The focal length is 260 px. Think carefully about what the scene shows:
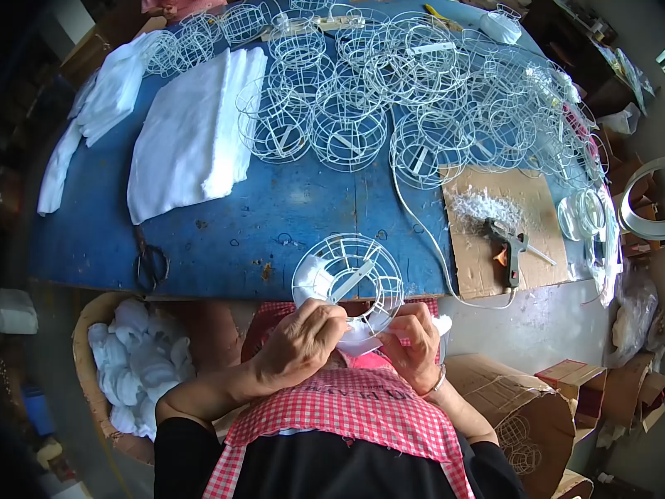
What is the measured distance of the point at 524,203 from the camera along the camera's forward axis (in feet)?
1.43

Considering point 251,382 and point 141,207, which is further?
point 141,207

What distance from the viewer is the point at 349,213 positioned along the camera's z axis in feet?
1.49

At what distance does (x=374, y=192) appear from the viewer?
0.46m

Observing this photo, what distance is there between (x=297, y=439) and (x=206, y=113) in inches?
21.90

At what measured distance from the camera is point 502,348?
0.99 meters

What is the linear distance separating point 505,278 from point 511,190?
0.652 ft

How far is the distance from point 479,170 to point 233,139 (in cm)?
50.4

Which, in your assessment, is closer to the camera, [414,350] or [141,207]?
[414,350]

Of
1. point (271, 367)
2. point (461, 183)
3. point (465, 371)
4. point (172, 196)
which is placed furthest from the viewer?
point (465, 371)

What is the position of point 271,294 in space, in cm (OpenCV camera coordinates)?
(-10.8, 7.9, 43.9)

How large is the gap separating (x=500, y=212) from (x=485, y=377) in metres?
0.54

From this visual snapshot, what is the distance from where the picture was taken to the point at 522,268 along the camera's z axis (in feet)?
1.36

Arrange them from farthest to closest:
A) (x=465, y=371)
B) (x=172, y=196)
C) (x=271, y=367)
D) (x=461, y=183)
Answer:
1. (x=465, y=371)
2. (x=461, y=183)
3. (x=172, y=196)
4. (x=271, y=367)

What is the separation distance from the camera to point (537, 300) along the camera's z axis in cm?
101.0

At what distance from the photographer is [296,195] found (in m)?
0.46

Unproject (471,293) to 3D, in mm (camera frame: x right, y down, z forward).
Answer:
(247, 79, 404)

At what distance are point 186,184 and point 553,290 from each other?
163.3cm

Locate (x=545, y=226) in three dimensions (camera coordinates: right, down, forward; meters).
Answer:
(0.472, -0.055, 0.423)

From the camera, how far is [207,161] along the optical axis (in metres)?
0.41

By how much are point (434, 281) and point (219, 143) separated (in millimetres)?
464

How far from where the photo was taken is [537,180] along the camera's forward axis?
17.41 inches

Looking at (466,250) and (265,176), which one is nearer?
(466,250)
